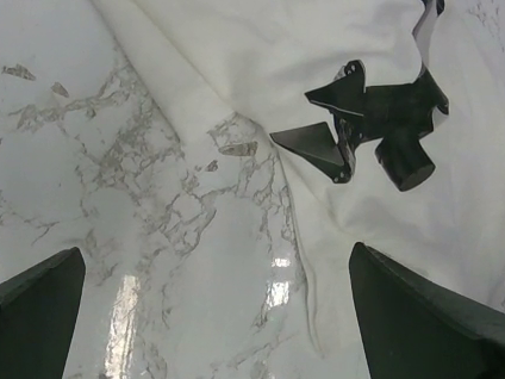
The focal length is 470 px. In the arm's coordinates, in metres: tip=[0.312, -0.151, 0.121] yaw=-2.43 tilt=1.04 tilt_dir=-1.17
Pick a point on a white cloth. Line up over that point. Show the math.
White cloth: pixel (238, 12)
Where the gripper would land: (121, 254)
Offset right in the image ≈ 0.068 m
Offset up in the image ≈ 0.145 m
Image right, in the arm's axes = (cos(yaw), sin(yaw)) = (cos(-2.43), sin(-2.43)) = (-0.757, -0.653)
Image up, in the arm's axes = (-sin(yaw), cos(yaw)) = (0.653, -0.757)
Move = offset right * image right + offset up * image up = 0.068 * (-0.757, -0.653) + 0.145 * (0.653, -0.757) = (0.043, -0.154) m
New position = tip + move = (0.312, -0.151) + (0.043, -0.154) = (0.355, -0.305) m
Distance to move = sqrt(0.043^2 + (-0.154)^2) = 0.160 m
Lined up already (within 0.02 m)? 0.160 >= 0.02, so no
